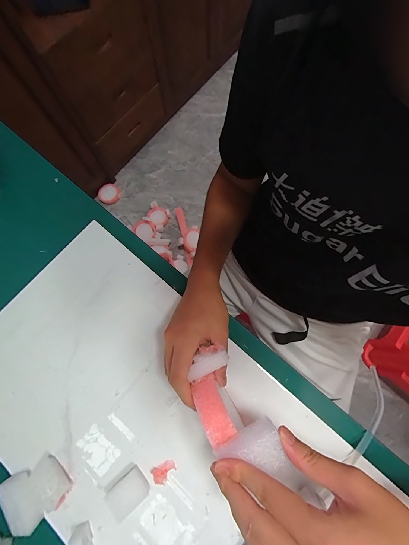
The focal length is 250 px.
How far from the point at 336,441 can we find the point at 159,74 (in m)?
1.255

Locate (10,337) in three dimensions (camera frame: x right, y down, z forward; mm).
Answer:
(-263, 87, 341)

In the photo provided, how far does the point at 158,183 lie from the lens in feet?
4.136

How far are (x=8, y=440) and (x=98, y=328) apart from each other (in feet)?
0.557

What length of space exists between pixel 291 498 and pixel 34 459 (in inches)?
12.30

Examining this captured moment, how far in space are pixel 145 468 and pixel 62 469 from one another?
98mm

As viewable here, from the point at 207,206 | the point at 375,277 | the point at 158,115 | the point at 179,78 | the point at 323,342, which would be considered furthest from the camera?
the point at 158,115

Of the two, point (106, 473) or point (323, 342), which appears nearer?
point (106, 473)

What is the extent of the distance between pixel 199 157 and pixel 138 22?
0.579 metres

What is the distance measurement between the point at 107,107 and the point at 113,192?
40.5 cm

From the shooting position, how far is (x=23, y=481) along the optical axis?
0.293m

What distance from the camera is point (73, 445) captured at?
1.050 feet

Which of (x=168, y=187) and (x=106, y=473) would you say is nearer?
(x=106, y=473)

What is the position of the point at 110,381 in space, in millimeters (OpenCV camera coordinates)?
(-124, 142, 334)

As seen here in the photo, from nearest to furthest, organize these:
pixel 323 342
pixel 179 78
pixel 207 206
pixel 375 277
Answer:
pixel 375 277, pixel 207 206, pixel 323 342, pixel 179 78

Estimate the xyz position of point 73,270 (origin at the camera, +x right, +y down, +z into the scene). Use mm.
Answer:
(-190, -4, 365)

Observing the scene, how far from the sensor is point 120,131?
112.3cm

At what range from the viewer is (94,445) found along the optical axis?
319mm

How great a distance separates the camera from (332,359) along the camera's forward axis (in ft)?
1.608

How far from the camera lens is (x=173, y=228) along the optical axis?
3.998 feet

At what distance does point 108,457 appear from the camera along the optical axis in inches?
12.36

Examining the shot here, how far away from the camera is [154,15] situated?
2.617 ft

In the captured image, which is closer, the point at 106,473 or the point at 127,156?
the point at 106,473
